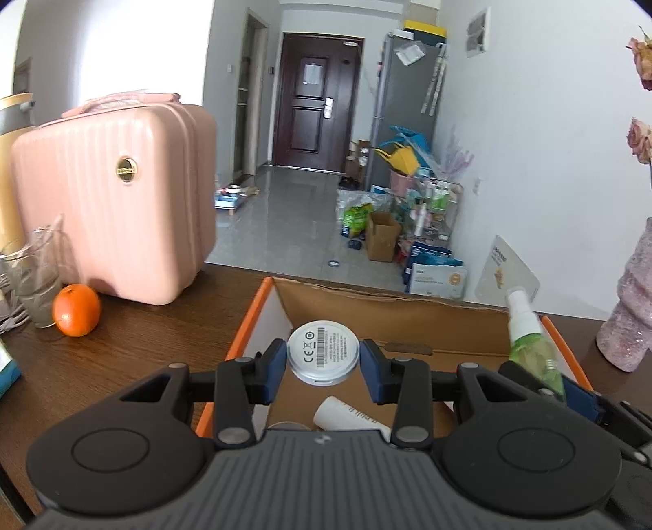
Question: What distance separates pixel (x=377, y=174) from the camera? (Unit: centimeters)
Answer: 271.5 cm

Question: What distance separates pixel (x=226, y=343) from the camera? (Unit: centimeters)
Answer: 31.1 cm

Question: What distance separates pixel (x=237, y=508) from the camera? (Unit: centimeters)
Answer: 3.7 cm

